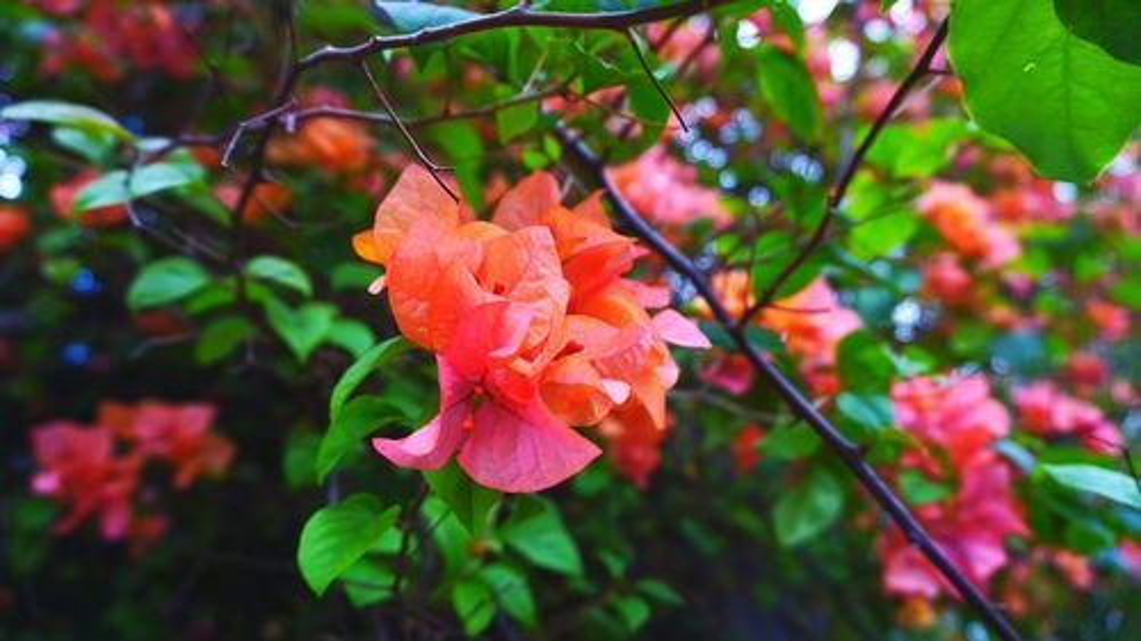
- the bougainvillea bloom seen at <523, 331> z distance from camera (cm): 42.4
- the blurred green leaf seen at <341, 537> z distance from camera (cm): 48.2
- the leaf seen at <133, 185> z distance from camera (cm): 61.3
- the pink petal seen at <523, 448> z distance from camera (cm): 42.6
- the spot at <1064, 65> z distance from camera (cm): 44.2
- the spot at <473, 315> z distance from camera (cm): 42.5
